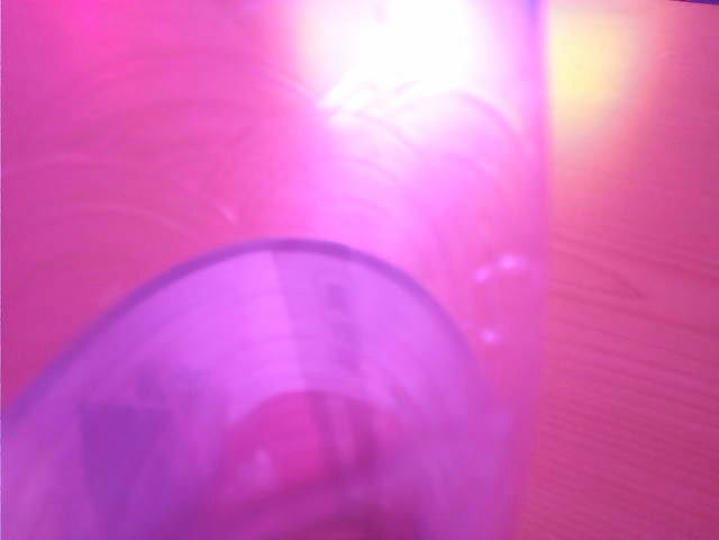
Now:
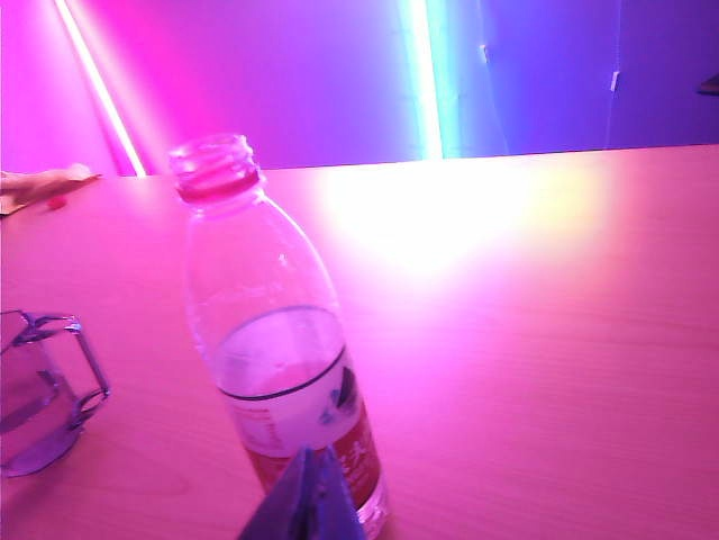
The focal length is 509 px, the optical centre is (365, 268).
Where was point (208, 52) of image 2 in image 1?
out of view
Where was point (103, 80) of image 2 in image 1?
out of view
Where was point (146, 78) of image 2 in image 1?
out of view
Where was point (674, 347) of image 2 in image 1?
out of view
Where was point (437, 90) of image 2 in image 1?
out of view
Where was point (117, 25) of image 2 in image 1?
out of view
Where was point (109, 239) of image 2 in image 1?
out of view
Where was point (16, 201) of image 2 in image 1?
out of view
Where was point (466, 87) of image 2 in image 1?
out of view
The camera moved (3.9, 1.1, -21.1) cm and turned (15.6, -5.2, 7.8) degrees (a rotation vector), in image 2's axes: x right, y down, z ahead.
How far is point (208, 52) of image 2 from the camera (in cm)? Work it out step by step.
Match in image 1: out of view, so can't triangulate
Depth ≈ 217.8 cm
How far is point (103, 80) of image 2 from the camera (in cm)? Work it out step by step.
Match in image 1: out of view, so can't triangulate
Depth ≈ 251.0 cm
